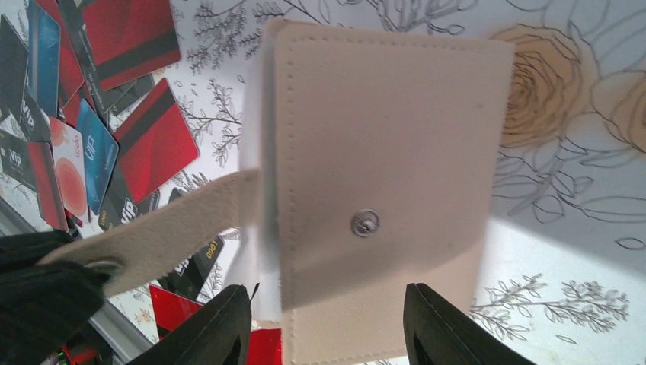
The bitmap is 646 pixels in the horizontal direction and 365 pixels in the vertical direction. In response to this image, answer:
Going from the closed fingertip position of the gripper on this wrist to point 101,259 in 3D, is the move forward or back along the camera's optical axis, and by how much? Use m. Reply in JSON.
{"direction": "back", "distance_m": 0.023}

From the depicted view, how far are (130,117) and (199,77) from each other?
7.6cm

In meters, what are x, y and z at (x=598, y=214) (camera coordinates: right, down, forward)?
(0.087, 0.009, 0.103)

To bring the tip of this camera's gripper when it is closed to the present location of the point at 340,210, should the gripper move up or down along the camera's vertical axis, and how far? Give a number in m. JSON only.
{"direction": "up", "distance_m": 0.027}

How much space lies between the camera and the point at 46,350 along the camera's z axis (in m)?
0.07

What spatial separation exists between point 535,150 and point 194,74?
170 mm

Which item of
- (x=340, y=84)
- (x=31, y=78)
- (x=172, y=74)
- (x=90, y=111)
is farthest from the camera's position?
(x=31, y=78)

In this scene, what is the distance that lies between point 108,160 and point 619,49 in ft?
0.96

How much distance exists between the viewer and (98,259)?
72 mm

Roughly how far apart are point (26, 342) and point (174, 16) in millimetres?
174

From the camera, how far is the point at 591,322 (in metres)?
0.11

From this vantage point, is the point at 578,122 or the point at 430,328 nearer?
the point at 430,328

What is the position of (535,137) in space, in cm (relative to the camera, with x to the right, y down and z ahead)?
(7.0, -1.6, 10.7)

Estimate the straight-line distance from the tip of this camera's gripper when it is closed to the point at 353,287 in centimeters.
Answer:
1.1

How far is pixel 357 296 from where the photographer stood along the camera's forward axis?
0.10 metres

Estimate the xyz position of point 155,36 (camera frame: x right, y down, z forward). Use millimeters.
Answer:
(-101, -88, 193)

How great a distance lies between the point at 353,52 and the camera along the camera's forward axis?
8.3 cm

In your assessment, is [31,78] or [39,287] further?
[31,78]

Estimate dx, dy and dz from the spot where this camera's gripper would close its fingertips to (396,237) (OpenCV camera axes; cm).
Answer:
(2.1, -1.8, 0.7)

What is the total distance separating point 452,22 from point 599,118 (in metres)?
0.06

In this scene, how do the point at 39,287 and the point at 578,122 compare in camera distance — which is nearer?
the point at 39,287

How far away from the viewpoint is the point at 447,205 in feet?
0.34

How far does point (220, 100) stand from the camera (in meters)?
0.18

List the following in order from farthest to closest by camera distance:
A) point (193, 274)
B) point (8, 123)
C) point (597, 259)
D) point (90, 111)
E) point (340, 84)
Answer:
point (8, 123), point (90, 111), point (193, 274), point (597, 259), point (340, 84)

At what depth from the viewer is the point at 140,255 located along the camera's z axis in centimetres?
7.9

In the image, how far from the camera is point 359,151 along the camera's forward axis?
9.1 cm
